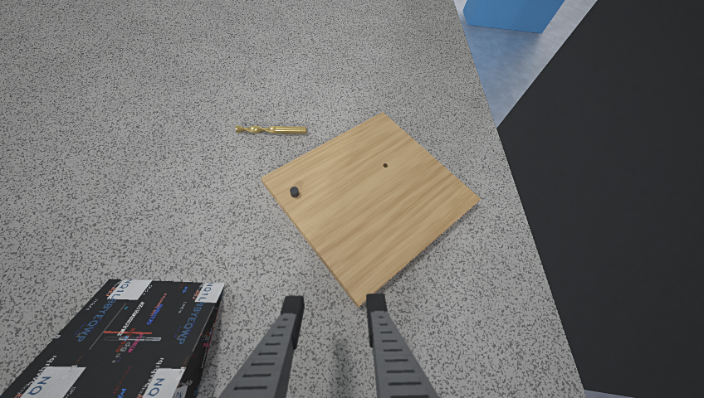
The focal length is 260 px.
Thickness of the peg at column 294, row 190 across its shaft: 0.008 m
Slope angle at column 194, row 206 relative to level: 0°
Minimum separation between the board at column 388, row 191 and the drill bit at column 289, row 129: 0.029 m
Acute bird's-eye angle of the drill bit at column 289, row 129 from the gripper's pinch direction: 2°
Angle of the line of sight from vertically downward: 30°
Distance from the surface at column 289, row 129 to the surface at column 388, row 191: 0.133 m
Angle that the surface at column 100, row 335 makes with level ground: 28°
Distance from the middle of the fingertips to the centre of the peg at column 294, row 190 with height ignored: 0.112 m
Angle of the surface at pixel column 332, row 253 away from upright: 90°
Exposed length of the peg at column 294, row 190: 0.007 m
